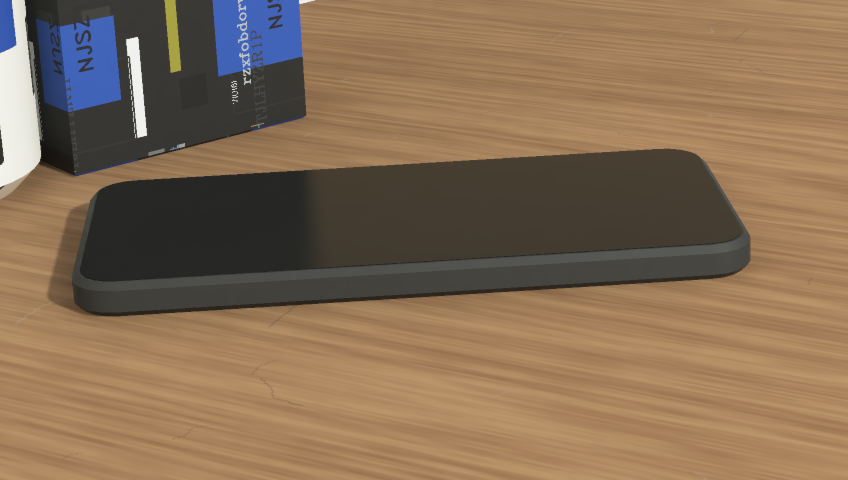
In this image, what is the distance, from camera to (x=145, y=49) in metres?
0.574

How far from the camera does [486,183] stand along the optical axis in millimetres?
527

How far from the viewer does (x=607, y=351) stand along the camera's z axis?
448 millimetres

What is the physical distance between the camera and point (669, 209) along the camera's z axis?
50.4 centimetres

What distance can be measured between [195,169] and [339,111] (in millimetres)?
60

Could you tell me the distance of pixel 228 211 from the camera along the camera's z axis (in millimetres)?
515

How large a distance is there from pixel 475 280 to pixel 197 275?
0.199ft

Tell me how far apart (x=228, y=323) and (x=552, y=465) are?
0.100 m

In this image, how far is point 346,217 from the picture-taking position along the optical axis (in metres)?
0.508

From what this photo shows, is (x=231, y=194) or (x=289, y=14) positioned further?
(x=289, y=14)

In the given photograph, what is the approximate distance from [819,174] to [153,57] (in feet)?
0.575

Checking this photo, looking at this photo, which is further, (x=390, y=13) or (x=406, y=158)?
(x=390, y=13)

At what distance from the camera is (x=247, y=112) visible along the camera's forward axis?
60.0 cm

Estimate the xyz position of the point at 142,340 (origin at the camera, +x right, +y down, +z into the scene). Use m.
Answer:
(-0.060, 0.021, 0.464)

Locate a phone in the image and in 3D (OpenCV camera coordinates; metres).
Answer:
[405,232], at (-0.004, -0.002, 0.496)

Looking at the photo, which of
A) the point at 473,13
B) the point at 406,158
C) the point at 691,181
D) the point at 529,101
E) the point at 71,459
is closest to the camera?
the point at 71,459

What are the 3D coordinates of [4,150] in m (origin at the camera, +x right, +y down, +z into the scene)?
(-0.105, -0.022, 0.546)

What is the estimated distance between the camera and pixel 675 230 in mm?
490
